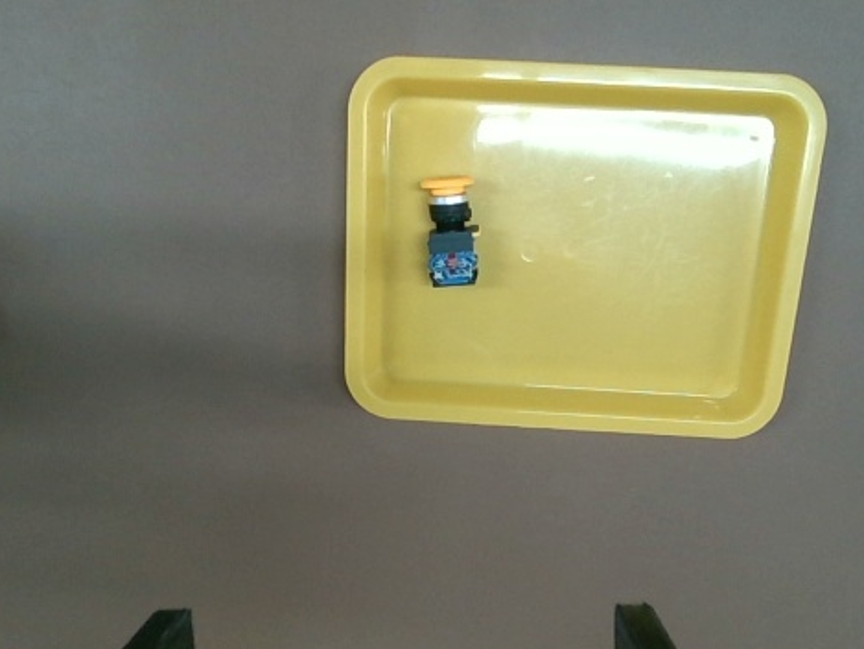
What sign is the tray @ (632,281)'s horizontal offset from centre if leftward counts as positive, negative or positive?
negative

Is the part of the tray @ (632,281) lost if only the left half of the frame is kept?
yes

